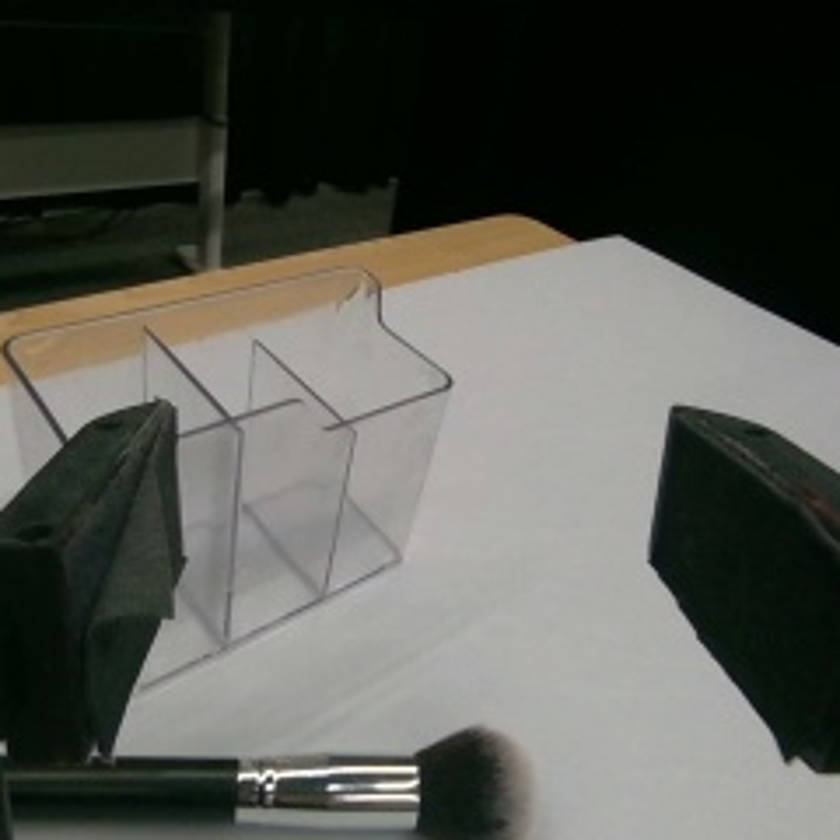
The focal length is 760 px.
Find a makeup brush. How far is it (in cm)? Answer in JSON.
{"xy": [449, 792], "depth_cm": 21.2}
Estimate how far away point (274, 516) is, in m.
0.23
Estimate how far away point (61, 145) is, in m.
1.58
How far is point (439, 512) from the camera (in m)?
0.33
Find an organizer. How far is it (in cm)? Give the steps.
Location: (225, 362)
Opposite edges: (181, 307), (324, 600)
Span in pixels = sqrt((324 - 181)^2 + (600 - 307)^2) = 326 px
Actual span: about 11.5 cm
Depth = focal length * actual span / span in pixels = 760 * 11.5 / 326 = 26.8 cm
